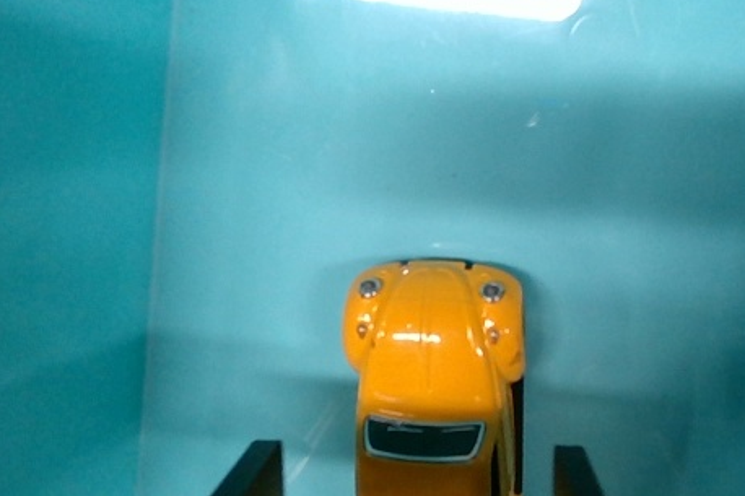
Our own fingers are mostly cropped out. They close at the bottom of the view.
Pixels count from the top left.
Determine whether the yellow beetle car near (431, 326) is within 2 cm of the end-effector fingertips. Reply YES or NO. NO
